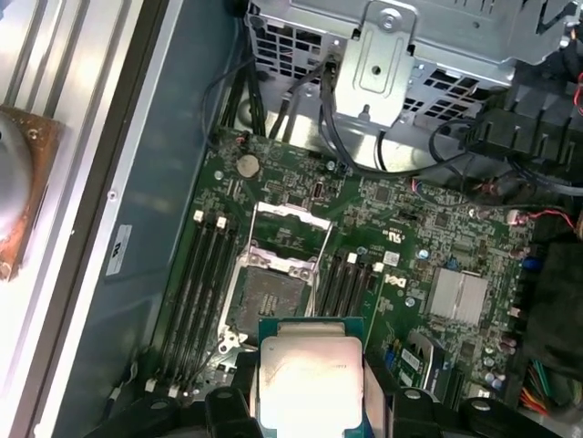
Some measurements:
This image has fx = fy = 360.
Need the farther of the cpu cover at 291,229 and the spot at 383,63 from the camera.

cpu cover at 291,229

